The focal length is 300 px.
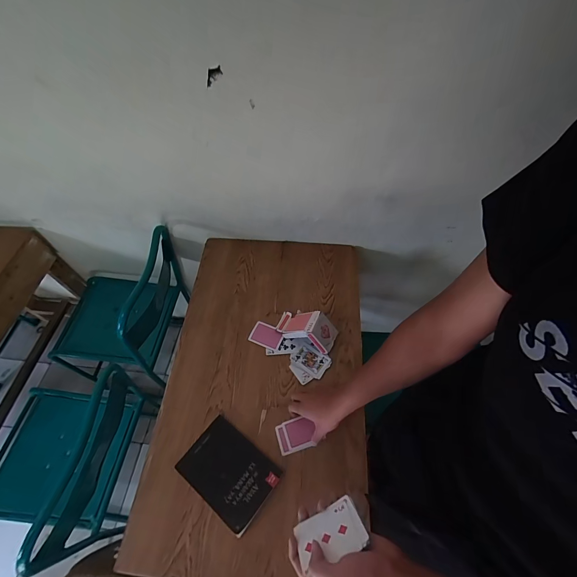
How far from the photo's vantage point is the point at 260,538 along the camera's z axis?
22.26 inches

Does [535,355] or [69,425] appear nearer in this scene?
[535,355]

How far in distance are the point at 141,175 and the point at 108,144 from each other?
0.094 meters

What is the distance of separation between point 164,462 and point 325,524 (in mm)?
384

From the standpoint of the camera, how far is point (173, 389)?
2.396 ft

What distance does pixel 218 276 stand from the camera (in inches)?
34.34

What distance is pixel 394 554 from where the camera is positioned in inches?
14.74

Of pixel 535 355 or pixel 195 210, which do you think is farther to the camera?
pixel 195 210

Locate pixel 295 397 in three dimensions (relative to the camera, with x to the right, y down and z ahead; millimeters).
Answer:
(16, 238, 657)

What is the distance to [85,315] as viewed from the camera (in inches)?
43.26

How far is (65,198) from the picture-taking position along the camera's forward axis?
0.854 metres

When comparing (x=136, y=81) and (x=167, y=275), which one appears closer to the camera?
(x=136, y=81)

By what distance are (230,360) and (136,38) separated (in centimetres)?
67.9

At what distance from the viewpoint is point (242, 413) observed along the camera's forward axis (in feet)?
2.282

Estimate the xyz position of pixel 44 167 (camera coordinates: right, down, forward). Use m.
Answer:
(-0.614, -0.305, 0.757)

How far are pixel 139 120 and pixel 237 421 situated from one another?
0.708 metres

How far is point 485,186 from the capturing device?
77.8 cm

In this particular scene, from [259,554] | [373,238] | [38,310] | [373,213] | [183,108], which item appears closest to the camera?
[259,554]

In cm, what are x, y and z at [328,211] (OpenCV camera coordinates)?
(11.4, -21.7, 85.1)

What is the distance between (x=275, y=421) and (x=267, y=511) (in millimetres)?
166

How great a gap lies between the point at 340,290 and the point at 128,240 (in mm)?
723

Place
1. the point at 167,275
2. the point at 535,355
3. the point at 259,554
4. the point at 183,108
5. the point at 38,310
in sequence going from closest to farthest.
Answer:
the point at 535,355 → the point at 259,554 → the point at 183,108 → the point at 167,275 → the point at 38,310

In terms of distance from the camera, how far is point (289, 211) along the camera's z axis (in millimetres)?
864
